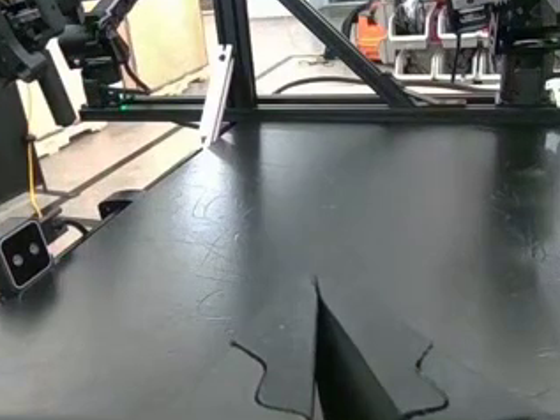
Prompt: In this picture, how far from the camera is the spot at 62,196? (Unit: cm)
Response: It's about 262.4 cm away.

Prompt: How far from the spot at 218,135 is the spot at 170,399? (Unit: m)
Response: Just about 0.471 m.

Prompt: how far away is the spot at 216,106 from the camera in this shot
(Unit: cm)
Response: Looks like 73.5 cm.

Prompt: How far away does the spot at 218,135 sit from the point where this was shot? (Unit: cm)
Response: It's about 74.5 cm away.

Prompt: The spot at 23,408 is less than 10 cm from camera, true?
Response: no

